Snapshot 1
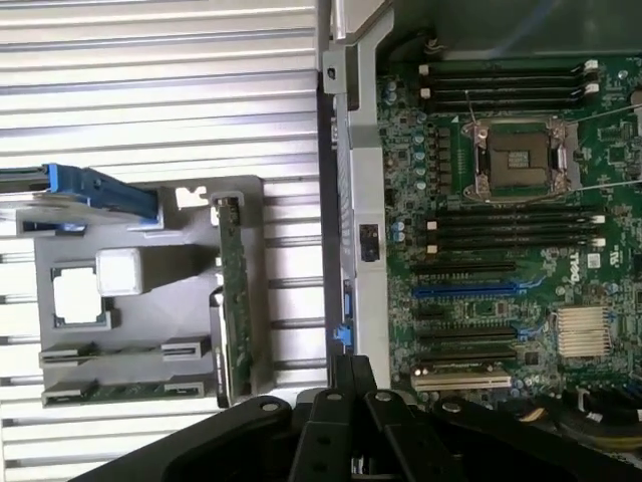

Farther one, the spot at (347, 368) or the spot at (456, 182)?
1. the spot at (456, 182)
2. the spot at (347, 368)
1
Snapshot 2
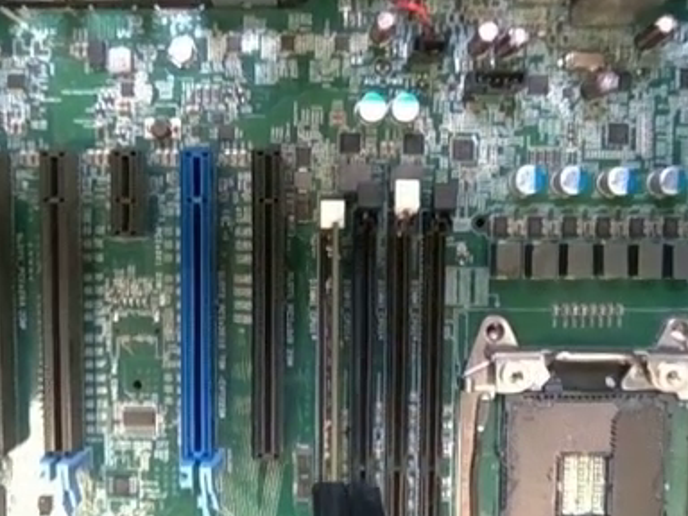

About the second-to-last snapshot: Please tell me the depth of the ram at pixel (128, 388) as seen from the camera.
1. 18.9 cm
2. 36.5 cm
2
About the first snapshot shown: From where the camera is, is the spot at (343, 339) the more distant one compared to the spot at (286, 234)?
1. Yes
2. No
2
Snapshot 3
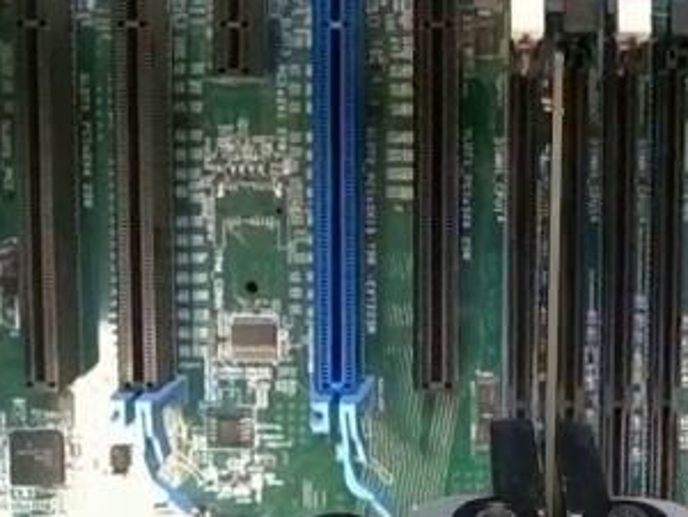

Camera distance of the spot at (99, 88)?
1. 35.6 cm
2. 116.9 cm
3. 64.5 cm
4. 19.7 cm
4
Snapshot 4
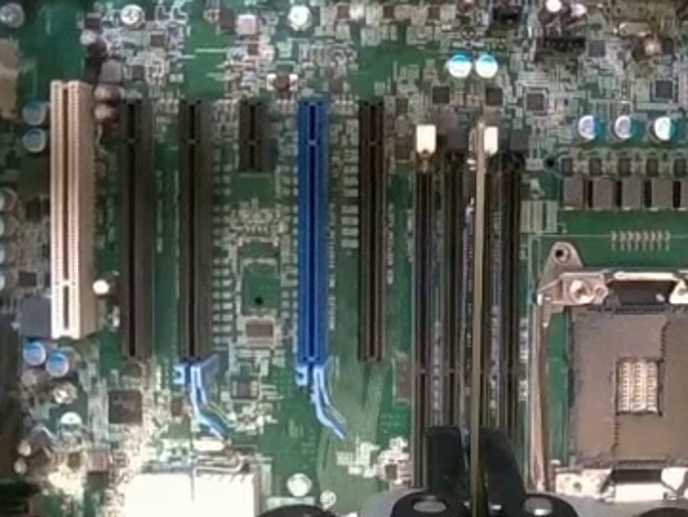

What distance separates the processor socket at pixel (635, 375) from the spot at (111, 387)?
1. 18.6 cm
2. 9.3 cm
1
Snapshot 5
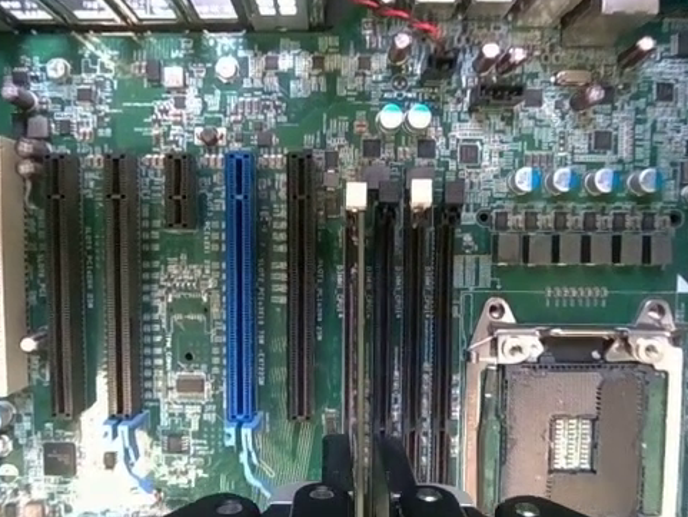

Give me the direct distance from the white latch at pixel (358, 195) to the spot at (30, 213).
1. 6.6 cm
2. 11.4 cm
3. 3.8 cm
2
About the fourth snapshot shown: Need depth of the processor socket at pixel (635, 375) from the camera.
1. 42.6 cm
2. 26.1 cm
2
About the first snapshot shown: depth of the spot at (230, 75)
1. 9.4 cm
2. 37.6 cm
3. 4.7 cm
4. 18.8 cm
2
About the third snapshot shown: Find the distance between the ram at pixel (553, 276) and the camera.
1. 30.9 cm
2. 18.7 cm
2
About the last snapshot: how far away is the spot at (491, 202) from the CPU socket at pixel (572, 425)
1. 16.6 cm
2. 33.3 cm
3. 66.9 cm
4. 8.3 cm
4
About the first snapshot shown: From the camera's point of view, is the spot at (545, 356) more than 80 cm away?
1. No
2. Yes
1
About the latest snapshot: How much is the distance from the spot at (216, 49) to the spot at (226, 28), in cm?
0.8 cm
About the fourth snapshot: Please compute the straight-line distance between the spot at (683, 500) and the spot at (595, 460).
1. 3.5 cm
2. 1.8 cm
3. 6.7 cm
1
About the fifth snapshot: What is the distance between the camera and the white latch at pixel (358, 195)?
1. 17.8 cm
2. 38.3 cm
1
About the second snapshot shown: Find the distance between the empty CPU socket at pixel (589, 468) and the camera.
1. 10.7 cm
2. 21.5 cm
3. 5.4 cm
2
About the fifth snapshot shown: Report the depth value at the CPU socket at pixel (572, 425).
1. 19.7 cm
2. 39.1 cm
1
